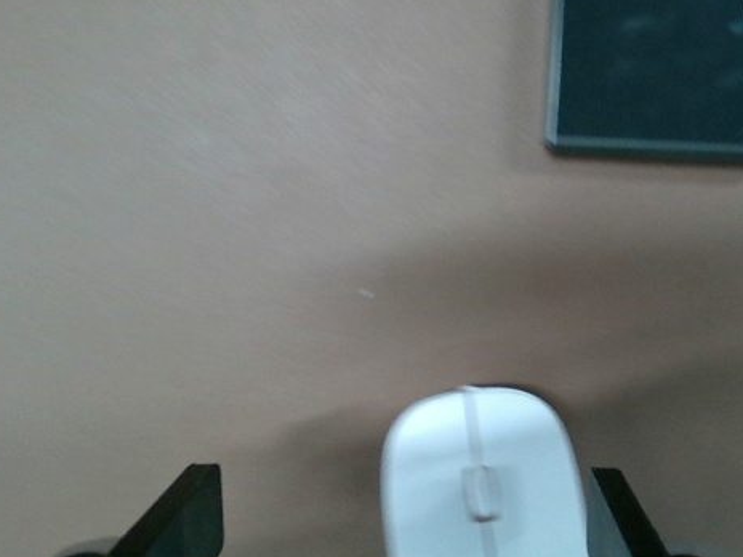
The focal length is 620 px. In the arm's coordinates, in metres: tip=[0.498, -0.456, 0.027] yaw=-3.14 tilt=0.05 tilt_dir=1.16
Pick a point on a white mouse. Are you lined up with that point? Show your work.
White mouse: pixel (484, 512)
Going straight down, the gripper lands at: (412, 443)
Gap right in the picture ≈ 0.021 m
Gap up in the picture ≈ -0.018 m
Picture right, in the arm's axes = (cos(yaw), sin(yaw)) = (cos(-3.14), sin(-3.14)) = (-1.000, -0.002)
Picture up, in the arm's axes = (-sin(yaw), cos(yaw)) = (0.002, -1.000)
Move = gap right × picture right + gap up × picture up = 0.021 × (-1.000, -0.002) + (-0.018) × (0.002, -1.000) = (-0.021, 0.018) m
New position = tip + move = (0.498, -0.456) + (-0.021, 0.018) = (0.477, -0.438) m
Length of the move = √((-0.021)² + 0.018²) = 0.028 m
Lined up (within 0.02 m)? 0.028 ≥ 0.02, so no
